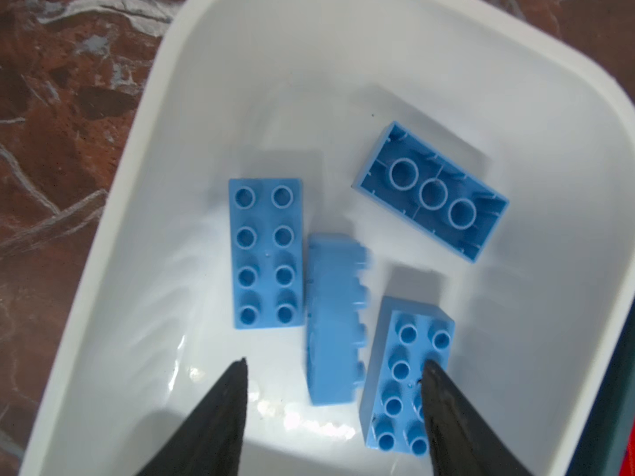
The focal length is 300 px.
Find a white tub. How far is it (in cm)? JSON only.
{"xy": [316, 44], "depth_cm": 12.2}
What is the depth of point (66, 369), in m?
0.09
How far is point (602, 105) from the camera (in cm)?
9.4
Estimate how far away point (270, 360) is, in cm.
15.6
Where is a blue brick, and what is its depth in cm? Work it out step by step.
Position in the image: (407, 177)
Edges: (411, 223), (451, 162)
Apparent span = √((451 − 411)² + (223 − 162)²) = 73 px
True span ≈ 3.1 cm
Depth = focal length × true span ÷ apparent span = 300 × 3.1 ÷ 73 = 12.7 cm
